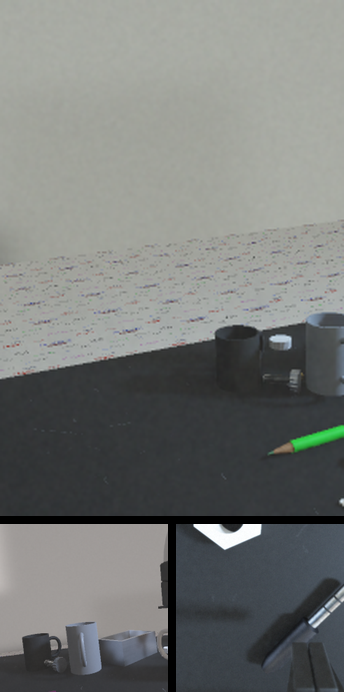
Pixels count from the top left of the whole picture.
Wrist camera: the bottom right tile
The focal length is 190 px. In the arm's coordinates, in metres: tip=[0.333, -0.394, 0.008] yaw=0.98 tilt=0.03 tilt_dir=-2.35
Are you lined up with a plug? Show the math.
Plug: at (304, 630)
Spot straight below the gripper: (304, 627)
Gap right in the image ≈ 0.000 m
Gap up in the image ≈ -0.001 m
Image right, in the arm's axes = (cos(yaw), sin(yaw)) = (cos(0.98), sin(0.98)) = (0.557, 0.830)
Image up, in the arm's axes = (-sin(yaw), cos(yaw)) = (-0.830, 0.557)
Move = gap right * image right + gap up * image up = 0.000 * (0.557, 0.830) + (-0.001) * (-0.830, 0.557) = (0.001, -0.001) m
Target = tip + move = (0.333, -0.394) + (0.001, -0.001) = (0.334, -0.395) m
Length of the move = sqrt(0.001^2 + (-0.001)^2) = 0.001 m
Lined up (within 0.02 m)? 0.001 < 0.02, so yes
